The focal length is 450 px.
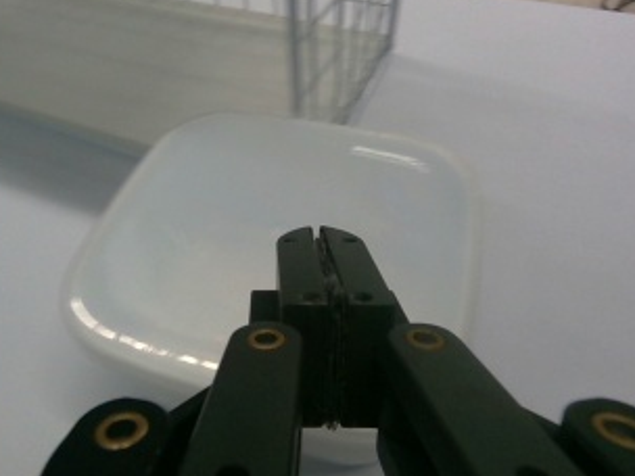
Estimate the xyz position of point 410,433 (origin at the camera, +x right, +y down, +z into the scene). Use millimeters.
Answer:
(14, 29, 69)

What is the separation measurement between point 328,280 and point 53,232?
20.0 centimetres

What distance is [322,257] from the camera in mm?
106

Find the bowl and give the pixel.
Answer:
(253, 209)

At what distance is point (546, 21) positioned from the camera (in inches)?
13.39

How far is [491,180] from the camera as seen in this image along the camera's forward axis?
250 mm

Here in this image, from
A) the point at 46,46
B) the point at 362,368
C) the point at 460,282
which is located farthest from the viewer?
the point at 46,46

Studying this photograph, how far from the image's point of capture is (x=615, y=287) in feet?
0.694

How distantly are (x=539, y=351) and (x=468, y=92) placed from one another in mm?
170

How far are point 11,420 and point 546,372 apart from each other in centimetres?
21.8

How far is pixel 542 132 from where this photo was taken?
0.890 feet

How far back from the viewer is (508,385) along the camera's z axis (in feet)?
0.606

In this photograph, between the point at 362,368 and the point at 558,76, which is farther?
the point at 558,76

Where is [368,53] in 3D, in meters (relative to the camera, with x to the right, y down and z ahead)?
(0.033, -0.121, 0.300)

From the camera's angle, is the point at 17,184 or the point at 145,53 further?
the point at 145,53

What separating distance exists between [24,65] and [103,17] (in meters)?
0.073

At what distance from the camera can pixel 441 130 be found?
0.896 feet

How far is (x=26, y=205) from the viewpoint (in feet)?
0.797
